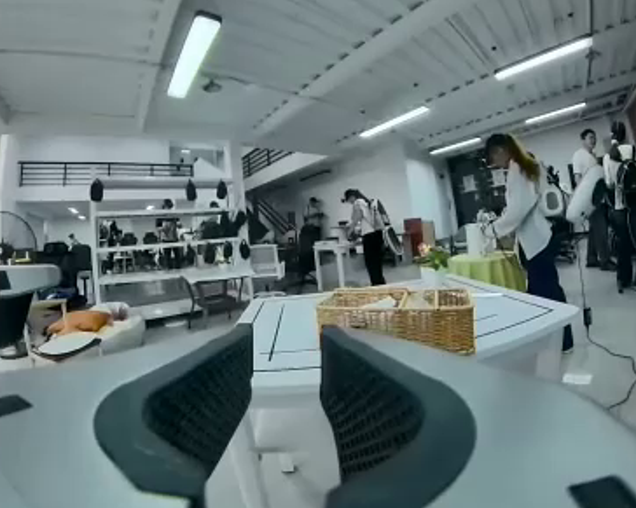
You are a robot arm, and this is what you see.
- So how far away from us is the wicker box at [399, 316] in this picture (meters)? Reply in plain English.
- Depth: 0.50m.
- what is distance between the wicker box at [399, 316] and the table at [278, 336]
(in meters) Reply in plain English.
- The distance is about 0.32m.
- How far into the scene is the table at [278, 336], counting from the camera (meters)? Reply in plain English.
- The camera is 0.68m from the table at [278, 336].
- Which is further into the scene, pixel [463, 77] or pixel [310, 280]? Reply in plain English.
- Probably pixel [310, 280].
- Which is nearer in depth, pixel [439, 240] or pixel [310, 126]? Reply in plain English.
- Pixel [310, 126] is nearer the lens.
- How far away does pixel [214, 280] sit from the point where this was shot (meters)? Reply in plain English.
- 2.54m, roughly.
